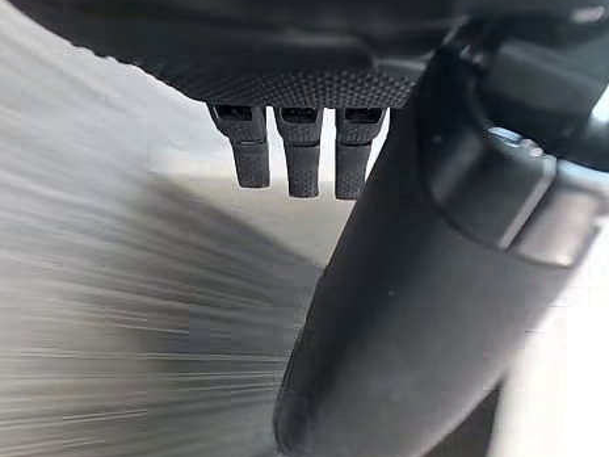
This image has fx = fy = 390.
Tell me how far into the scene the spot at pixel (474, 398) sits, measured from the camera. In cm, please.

6.3 centimeters

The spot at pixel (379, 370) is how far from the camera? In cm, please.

6.2 centimeters

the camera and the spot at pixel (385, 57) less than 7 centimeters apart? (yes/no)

yes

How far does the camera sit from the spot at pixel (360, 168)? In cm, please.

14.9 centimeters

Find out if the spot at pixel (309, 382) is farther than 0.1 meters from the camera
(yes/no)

no

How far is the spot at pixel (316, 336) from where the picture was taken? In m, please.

0.069 meters

